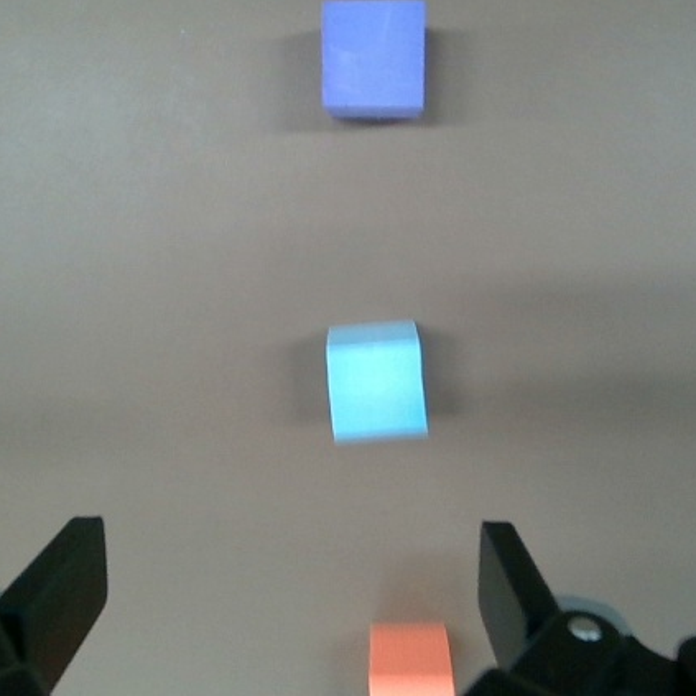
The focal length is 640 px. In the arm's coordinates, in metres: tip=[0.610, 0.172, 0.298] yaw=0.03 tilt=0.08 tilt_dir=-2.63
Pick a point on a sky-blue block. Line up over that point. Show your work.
Sky-blue block: at (375, 382)
Going straight down, the gripper lands at: (350, 322)
Offset right in the image ≈ 0.019 m
Offset up in the image ≈ -0.029 m
Image right, in the arm's axes = (cos(yaw), sin(yaw)) = (cos(0.03), sin(0.03)) = (1.000, 0.030)
Image up, in the arm's axes = (-sin(yaw), cos(yaw)) = (-0.030, 1.000)
Move = offset right * image right + offset up * image up = 0.019 * (1.000, 0.030) + (-0.029) * (-0.030, 1.000) = (0.020, -0.028) m
New position = tip + move = (0.610, 0.172) + (0.020, -0.028) = (0.630, 0.144) m
Length of the move = sqrt(0.020^2 + (-0.028)^2) = 0.034 m
Already lined up (within 0.02 m)? 0.034 >= 0.02, so no
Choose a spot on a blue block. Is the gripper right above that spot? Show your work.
Blue block: at (372, 37)
Going straight down, the gripper lands at: (350, 322)
Offset right in the image ≈ 0.018 m
Offset up in the image ≈ 0.182 m
Image right, in the arm's axes = (cos(yaw), sin(yaw)) = (cos(0.03), sin(0.03)) = (1.000, 0.030)
Image up, in the arm's axes = (-sin(yaw), cos(yaw)) = (-0.030, 1.000)
Move = offset right * image right + offset up * image up = 0.018 * (1.000, 0.030) + 0.182 * (-0.030, 1.000) = (0.013, 0.183) m
New position = tip + move = (0.610, 0.172) + (0.013, 0.183) = (0.623, 0.355) m
Length of the move = sqrt(0.013^2 + 0.183^2) = 0.183 m
Lined up (within 0.02 m)? 0.183 >= 0.02, so no
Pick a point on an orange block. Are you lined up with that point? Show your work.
Orange block: at (408, 654)
Going straight down, the gripper lands at: (350, 322)
Offset right in the image ≈ 0.043 m
Offset up in the image ≈ -0.250 m
Image right, in the arm's axes = (cos(yaw), sin(yaw)) = (cos(0.03), sin(0.03)) = (1.000, 0.030)
Image up, in the arm's axes = (-sin(yaw), cos(yaw)) = (-0.030, 1.000)
Move = offset right * image right + offset up * image up = 0.043 * (1.000, 0.030) + (-0.250) * (-0.030, 1.000) = (0.050, -0.249) m
New position = tip + move = (0.610, 0.172) + (0.050, -0.249) = (0.660, -0.077) m
Length of the move = sqrt(0.050^2 + (-0.249)^2) = 0.254 m
Lined up (within 0.02 m)? 0.254 >= 0.02, so no
